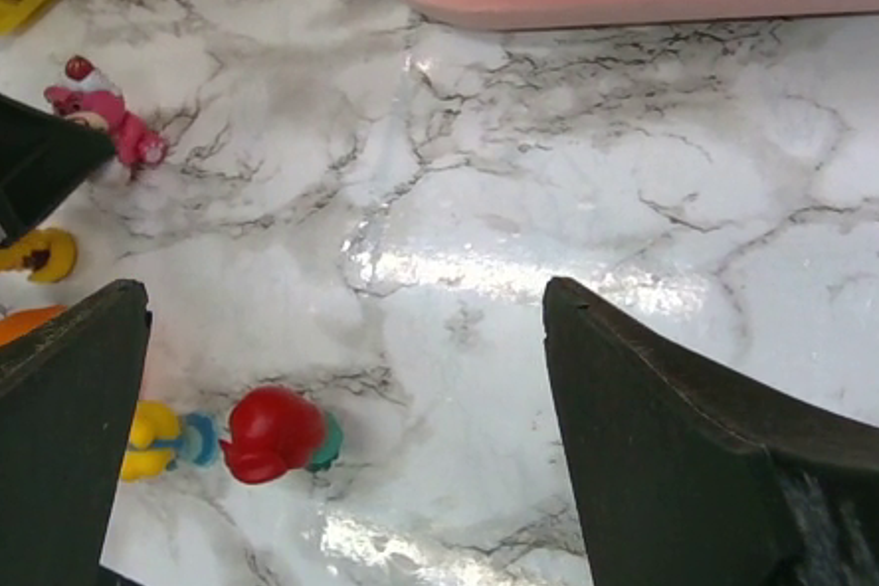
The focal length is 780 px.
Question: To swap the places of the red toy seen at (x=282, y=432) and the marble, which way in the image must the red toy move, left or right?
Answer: right

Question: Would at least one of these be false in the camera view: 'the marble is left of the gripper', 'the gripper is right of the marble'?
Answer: yes

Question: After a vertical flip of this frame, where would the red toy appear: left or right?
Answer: left

